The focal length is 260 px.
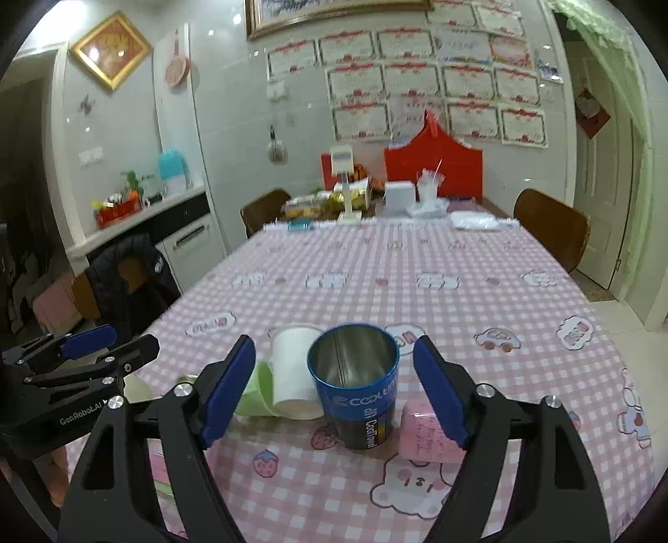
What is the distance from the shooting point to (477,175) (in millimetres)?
872

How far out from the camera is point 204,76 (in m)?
1.048

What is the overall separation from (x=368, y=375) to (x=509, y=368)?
199 mm

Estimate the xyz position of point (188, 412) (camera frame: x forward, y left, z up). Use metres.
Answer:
(0.063, 0.046, -0.044)

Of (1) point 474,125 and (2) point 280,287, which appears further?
(1) point 474,125

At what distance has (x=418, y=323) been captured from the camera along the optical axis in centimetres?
35.1

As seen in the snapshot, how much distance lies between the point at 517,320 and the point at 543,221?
1.911ft

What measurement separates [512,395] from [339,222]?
2.178 ft

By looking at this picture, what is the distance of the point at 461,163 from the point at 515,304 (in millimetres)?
744

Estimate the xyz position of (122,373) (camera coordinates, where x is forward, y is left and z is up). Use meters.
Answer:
(0.104, 0.124, -0.059)

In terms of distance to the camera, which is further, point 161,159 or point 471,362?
point 161,159

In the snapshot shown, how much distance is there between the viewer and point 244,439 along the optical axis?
0.220 m

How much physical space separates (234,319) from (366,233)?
41.6 centimetres

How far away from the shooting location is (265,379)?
9.44 inches

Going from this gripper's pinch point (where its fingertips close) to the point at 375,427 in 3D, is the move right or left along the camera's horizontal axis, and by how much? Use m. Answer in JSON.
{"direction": "right", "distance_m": 0.033}

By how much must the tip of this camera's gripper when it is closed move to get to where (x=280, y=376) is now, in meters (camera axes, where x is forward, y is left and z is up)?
(0.104, 0.052, -0.064)

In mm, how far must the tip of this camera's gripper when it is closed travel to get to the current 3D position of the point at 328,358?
70

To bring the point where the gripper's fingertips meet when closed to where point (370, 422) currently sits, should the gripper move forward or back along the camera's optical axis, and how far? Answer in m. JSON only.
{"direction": "forward", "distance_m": 0.041}

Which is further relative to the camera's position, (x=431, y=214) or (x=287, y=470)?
(x=431, y=214)

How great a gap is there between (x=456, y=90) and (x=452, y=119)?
15.2 cm

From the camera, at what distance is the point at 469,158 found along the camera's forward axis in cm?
84.6

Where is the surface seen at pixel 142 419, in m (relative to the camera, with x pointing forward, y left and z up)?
(0.056, 0.062, -0.047)

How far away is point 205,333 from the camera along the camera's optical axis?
15.21 inches

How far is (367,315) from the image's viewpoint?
384mm

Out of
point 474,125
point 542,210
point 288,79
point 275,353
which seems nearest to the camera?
point 275,353

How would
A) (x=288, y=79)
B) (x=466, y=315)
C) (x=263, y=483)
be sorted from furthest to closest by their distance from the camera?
(x=288, y=79)
(x=466, y=315)
(x=263, y=483)

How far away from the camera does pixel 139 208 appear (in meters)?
1.005
